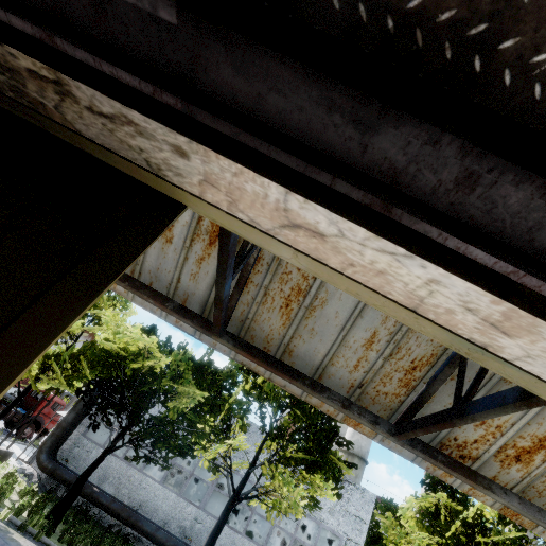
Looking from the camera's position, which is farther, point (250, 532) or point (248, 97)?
point (250, 532)

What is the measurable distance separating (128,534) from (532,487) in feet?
68.7

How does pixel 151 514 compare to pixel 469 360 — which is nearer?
pixel 469 360

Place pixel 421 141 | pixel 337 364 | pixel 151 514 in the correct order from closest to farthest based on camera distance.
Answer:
pixel 421 141, pixel 337 364, pixel 151 514

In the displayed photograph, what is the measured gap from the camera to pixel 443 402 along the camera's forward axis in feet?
7.46

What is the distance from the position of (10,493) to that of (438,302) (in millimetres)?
18600

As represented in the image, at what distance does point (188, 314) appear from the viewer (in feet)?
8.40

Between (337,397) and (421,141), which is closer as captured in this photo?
(421,141)

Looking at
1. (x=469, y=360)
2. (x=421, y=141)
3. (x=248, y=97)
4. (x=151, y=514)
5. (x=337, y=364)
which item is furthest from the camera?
(x=151, y=514)

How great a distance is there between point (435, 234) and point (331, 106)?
39 cm

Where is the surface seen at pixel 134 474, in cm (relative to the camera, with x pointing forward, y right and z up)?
(1949, -777, -1130)

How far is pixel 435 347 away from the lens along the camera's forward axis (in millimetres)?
2162

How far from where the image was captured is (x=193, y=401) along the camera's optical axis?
13278 mm

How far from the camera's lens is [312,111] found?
2.64 feet

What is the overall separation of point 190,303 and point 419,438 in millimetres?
1955

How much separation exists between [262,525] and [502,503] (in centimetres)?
3222

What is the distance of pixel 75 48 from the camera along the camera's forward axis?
92 cm

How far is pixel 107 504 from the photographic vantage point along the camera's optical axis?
16.9 m

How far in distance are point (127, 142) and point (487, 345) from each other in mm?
1408

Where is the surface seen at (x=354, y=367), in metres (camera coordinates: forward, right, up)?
(2.39, 0.58, -0.67)

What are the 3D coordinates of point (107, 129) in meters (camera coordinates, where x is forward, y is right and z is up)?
(1.21, -0.58, 0.50)

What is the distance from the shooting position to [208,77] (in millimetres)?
873

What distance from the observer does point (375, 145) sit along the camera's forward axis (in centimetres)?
79
